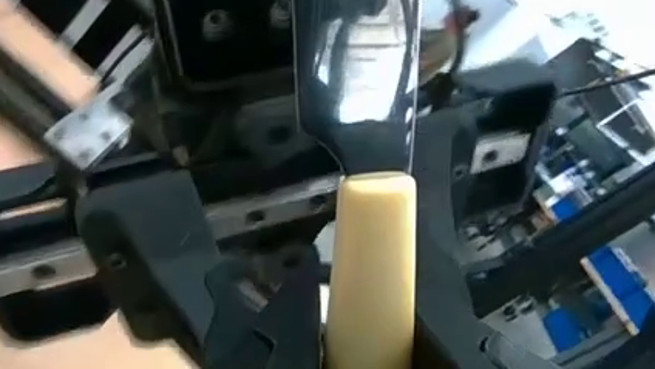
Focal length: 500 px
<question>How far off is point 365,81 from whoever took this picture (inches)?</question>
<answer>3.5</answer>
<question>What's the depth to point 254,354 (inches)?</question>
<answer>2.6</answer>
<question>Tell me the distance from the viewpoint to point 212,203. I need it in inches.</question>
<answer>5.9</answer>
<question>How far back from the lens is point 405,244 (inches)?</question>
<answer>3.2</answer>
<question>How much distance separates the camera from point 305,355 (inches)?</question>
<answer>2.6</answer>
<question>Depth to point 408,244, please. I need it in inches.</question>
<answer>3.2</answer>
